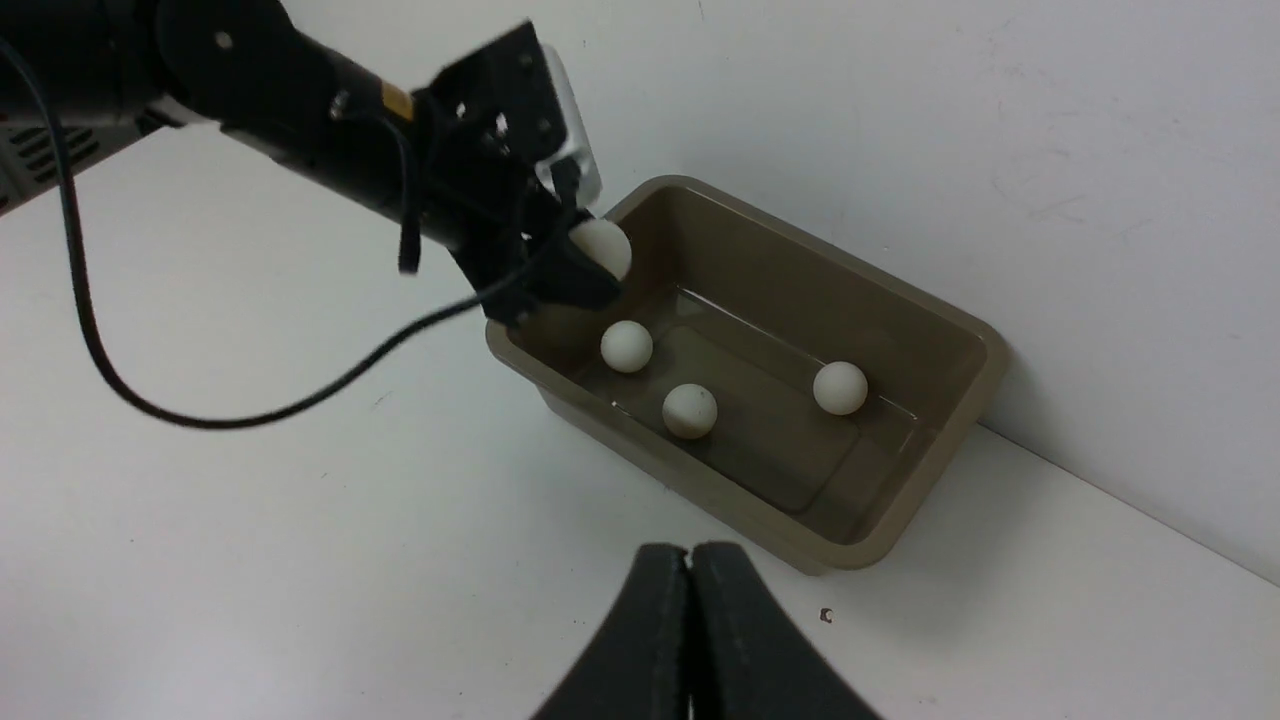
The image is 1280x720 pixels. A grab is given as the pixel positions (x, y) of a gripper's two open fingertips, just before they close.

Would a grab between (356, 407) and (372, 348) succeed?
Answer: Yes

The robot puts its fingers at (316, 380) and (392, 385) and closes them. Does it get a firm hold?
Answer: No

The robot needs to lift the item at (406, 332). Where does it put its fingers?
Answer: [[345, 413], [362, 353]]

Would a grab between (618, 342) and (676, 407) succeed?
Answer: No

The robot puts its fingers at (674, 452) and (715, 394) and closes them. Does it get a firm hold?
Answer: Yes

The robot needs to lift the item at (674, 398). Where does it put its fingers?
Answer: [[649, 416], [727, 424]]

